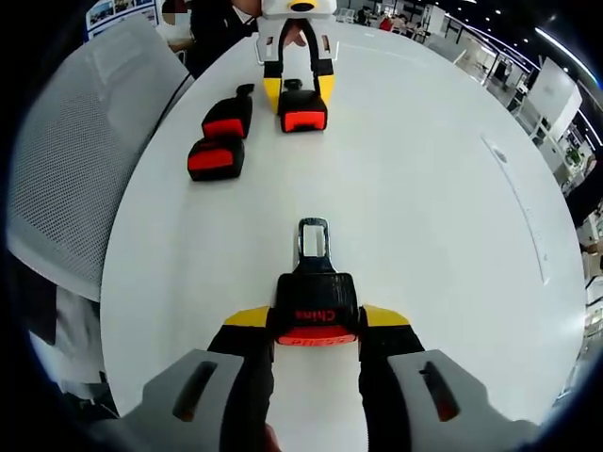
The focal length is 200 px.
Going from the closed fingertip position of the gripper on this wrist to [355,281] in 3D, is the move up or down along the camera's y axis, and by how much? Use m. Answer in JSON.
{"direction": "up", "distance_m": 0.021}

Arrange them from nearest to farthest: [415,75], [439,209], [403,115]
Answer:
[439,209] < [403,115] < [415,75]

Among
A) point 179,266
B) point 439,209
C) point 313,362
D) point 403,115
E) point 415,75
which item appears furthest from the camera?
point 415,75

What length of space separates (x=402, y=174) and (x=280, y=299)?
16.9 cm

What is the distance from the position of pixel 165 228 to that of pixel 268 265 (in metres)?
0.104

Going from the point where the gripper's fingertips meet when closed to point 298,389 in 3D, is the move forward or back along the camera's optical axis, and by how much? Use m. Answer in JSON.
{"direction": "back", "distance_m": 0.025}

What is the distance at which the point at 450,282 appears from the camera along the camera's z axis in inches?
5.49

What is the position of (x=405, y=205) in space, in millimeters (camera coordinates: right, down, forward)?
(91, -18, 171)

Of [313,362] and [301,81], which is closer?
[313,362]

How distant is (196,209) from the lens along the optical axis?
0.157 metres

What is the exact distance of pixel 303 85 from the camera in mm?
255

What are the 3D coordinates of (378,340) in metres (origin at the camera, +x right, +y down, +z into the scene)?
(0.029, 0.048, 0.070)

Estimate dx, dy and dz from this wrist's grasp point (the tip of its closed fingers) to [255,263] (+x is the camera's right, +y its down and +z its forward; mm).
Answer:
(-42, -34, 15)

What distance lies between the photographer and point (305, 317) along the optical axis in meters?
0.101

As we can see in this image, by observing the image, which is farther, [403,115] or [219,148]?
[403,115]

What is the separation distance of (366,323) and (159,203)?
0.203 m

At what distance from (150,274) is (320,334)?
0.146 m

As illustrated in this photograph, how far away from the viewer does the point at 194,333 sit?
0.112 meters

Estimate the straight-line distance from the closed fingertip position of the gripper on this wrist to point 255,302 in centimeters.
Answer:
4.1

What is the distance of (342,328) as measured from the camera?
9.8cm

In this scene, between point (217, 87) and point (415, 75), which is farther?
point (415, 75)

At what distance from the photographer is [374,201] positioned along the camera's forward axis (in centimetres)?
17.0

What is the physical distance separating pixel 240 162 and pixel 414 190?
169 millimetres

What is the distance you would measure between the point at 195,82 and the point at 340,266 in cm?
44.4

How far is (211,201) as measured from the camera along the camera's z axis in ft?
0.532

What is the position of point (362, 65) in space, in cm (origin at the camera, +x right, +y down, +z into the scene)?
(11.4, -33.9, 31.0)

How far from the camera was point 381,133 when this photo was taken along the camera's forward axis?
0.213 metres
